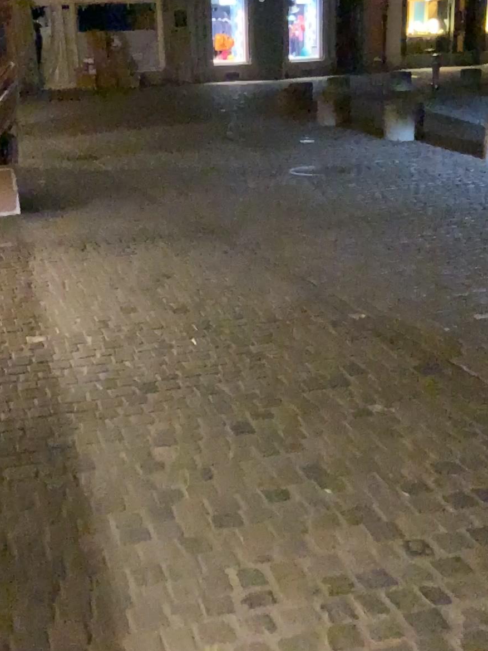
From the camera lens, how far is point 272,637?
2078 mm

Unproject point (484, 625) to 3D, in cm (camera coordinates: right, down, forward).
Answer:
(59, 73, 211)

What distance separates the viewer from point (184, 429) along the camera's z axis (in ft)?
10.7

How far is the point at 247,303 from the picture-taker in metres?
4.78

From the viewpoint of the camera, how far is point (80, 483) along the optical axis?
286cm

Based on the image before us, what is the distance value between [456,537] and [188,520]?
79 cm

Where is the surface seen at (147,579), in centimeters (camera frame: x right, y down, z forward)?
(-26, 68, 233)

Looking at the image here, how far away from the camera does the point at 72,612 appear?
2.18 meters

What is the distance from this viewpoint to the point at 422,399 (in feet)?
11.5

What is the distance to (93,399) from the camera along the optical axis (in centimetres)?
353

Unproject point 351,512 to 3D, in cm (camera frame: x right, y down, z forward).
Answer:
(33, 57, 266)

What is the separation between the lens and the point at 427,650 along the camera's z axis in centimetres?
202

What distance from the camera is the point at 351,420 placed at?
3.32 metres
